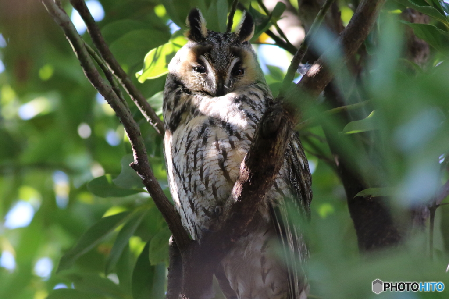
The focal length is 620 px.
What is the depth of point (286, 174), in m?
0.58
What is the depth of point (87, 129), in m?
0.90
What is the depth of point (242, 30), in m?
0.70
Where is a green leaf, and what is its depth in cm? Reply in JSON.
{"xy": [91, 238], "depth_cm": 64.9}
